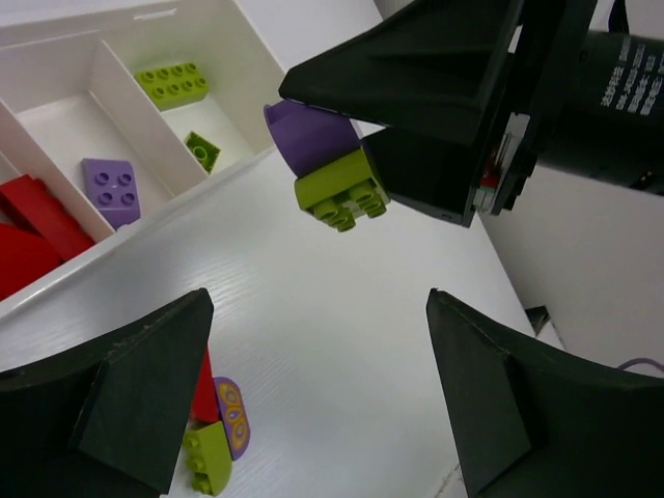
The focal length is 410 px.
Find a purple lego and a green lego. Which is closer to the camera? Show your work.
Purple lego: at (312, 137), depth: about 16.3 cm
Green lego: at (178, 85), depth: about 38.0 cm
Comparison: 16.3 < 38.0
Closer: purple lego
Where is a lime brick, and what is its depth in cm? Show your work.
Pixel: (344, 191)
Edge pixels: (309, 212), (378, 177)
Span in pixels = sqrt((378 - 309)^2 + (212 - 177)^2) = 77 px
True span: about 3.1 cm
Distance = focal length * true span / span in pixels = 410 * 3.1 / 77 = 16.5 cm
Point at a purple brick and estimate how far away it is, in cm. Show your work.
Pixel: (231, 405)
Edge pixels: (224, 377), (243, 452)
Span in pixels = sqrt((243 - 224)^2 + (452 - 377)^2) = 77 px
True span: about 5.7 cm
Distance = focal length * true span / span in pixels = 410 * 5.7 / 77 = 30.4 cm
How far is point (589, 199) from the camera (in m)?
0.655
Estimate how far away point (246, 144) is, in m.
0.432
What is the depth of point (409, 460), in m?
0.447
